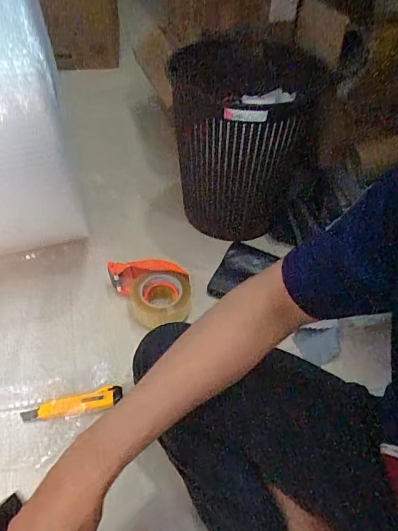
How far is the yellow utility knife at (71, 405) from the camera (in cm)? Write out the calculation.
Edge pixels: (21, 419), (122, 393)
True size across the line of sight ≈ 18.1 cm
Size in the image = sqrt((122 - 21)^2 + (419 - 393)^2) = 104 px
Focal length ≈ 410 px
Depth = focal length * true size / size in the image = 410 * 18.1 / 104 = 71.4 cm
